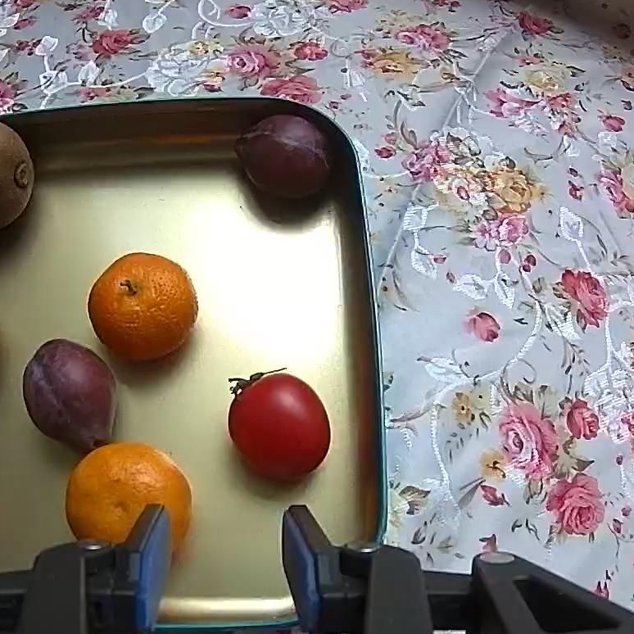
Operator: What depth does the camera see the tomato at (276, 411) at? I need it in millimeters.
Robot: 208 mm.
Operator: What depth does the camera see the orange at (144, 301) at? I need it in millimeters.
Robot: 223 mm.
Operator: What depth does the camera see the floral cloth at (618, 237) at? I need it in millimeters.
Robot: 249 mm.
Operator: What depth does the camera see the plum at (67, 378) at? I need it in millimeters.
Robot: 215 mm.
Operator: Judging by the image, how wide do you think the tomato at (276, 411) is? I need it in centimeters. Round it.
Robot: 4 cm.
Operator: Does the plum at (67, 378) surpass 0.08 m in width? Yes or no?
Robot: No.
